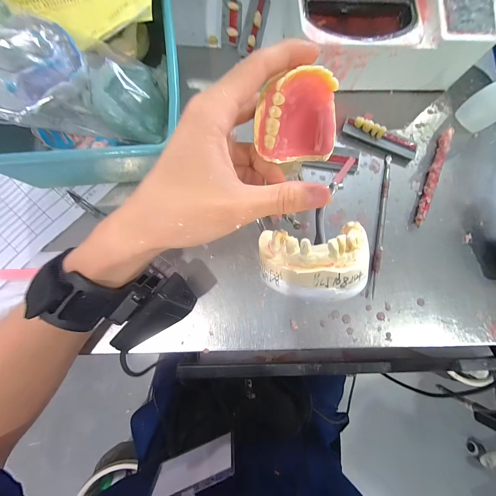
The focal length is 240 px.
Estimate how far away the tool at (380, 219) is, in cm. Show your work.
Edges: (389, 155), (372, 300)
Physical size parallel to the image plane ≈ 15.0 cm
Apparent size = √((389 − 372)² + (300 − 155)²) = 146 px
Depth = focal length × physical size / apparent size = 240 × 15.0 / 146 = 24.7 cm
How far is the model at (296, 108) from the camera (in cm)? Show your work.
Edges: (301, 65), (301, 163)
Physical size parallel to the image plane ≈ 6.8 cm
Apparent size = 163 − 65 = 98 px
Depth = focal length × physical size / apparent size = 240 × 6.8 / 98 = 16.7 cm
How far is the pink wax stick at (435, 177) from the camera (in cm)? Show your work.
Edges: (449, 127), (416, 227)
Physical size parallel to the image plane ≈ 11.2 cm
Apparent size = √((449 − 416)² + (227 − 127)²) = 105 px
Depth = focal length × physical size / apparent size = 240 × 11.2 / 105 = 25.6 cm
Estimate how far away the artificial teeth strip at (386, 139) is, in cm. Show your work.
Edges: (343, 123), (415, 154)
Physical size parallel to the image plane ≈ 8.4 cm
Apparent size = √((415 − 343)² + (154 − 123)²) = 78 px
Depth = focal length × physical size / apparent size = 240 × 8.4 / 78 = 25.8 cm
